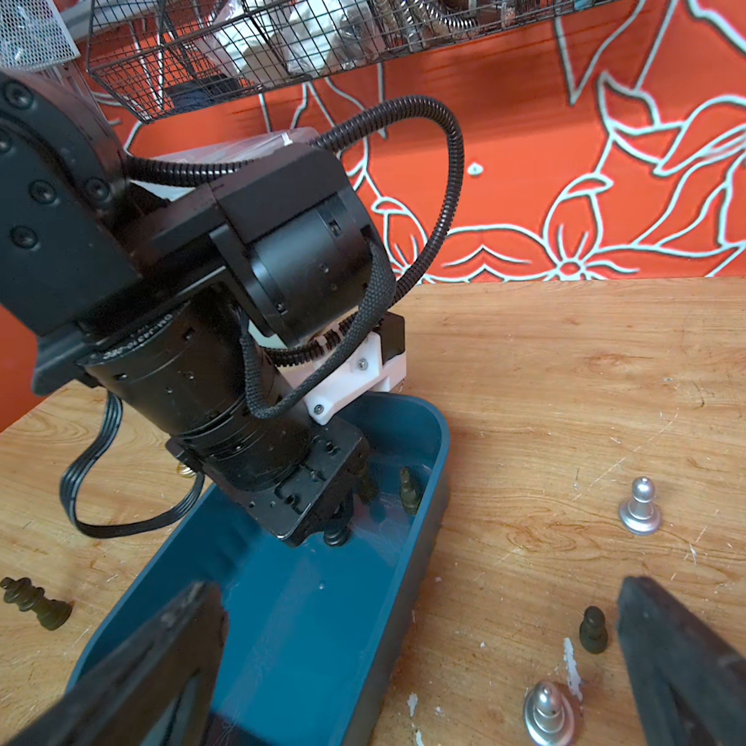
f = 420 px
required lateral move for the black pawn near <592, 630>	right
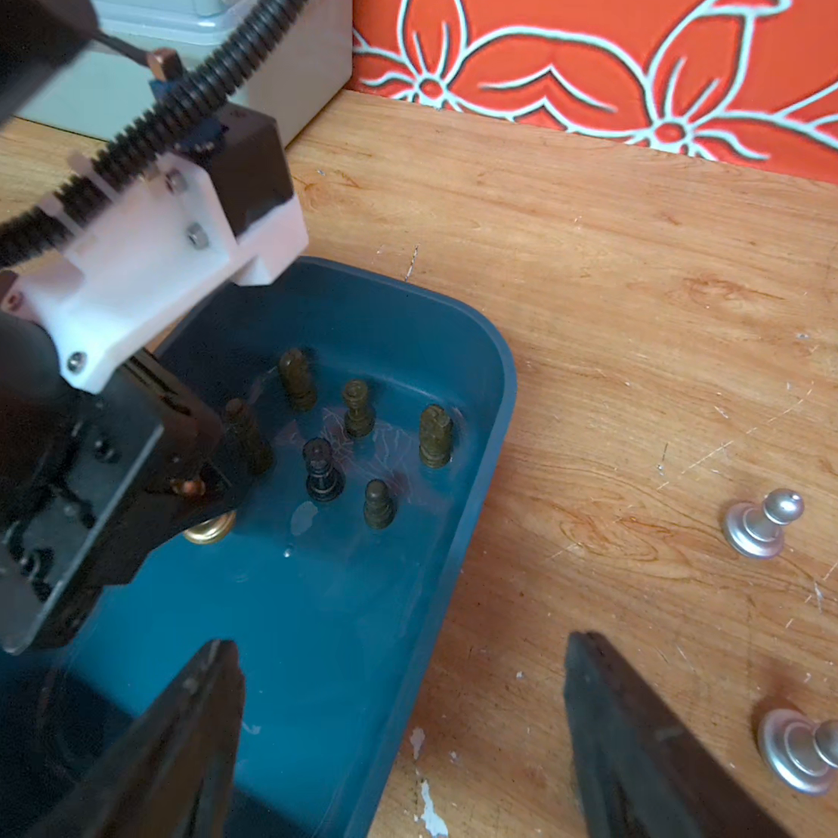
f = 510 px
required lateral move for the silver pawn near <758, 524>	right
